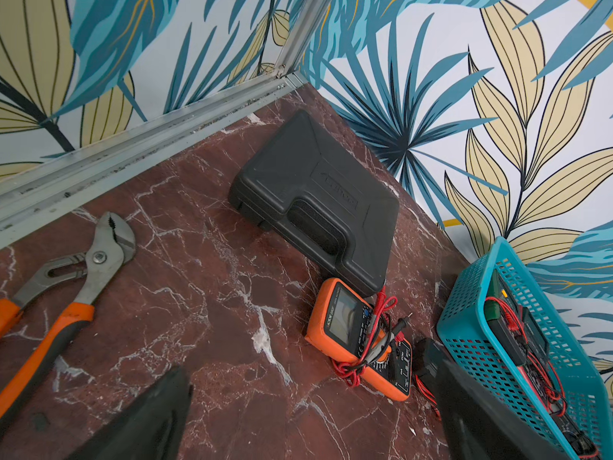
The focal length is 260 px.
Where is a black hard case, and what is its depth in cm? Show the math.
Position in the image: (302, 189)
Opposite edges: (260, 150), (386, 268)
Size in pixels = √((386 − 260)² + (268 − 150)²) = 173 px
True size ≈ 22.4 cm
Distance from the camera = focal length × true size / size in pixels = 260 × 22.4 / 173 = 33.7 cm
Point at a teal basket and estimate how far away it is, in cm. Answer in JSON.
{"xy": [465, 334], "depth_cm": 40.4}
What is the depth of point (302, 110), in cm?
40.0
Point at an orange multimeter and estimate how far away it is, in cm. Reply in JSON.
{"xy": [338, 331], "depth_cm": 30.0}
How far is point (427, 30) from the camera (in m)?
0.455
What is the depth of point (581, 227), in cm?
51.9
